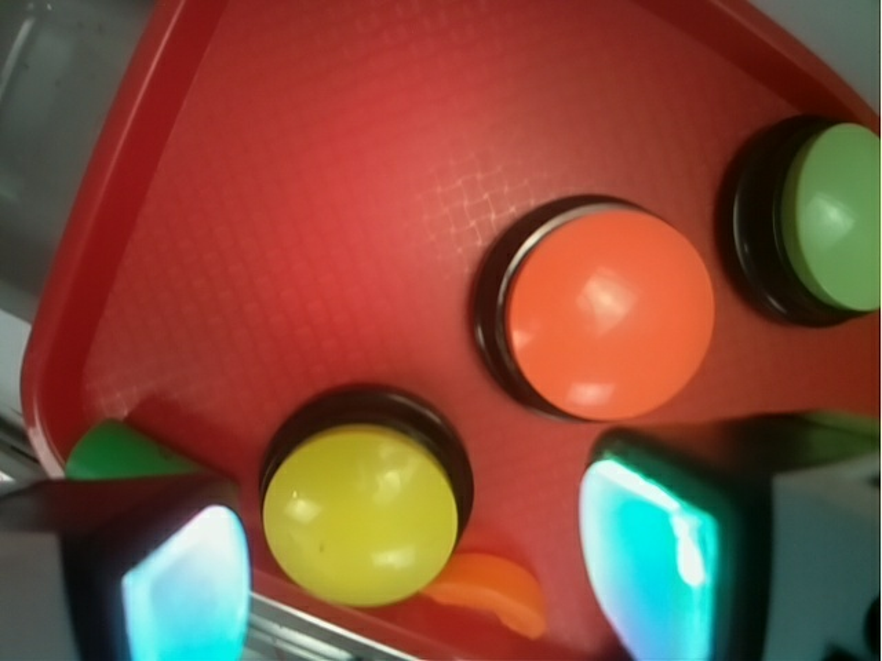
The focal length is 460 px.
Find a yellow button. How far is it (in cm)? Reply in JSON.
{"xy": [360, 506], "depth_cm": 15.0}
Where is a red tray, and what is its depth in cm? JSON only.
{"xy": [310, 168], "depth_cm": 17.1}
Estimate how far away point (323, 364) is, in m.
0.181
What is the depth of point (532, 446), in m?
0.187
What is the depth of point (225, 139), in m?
0.169
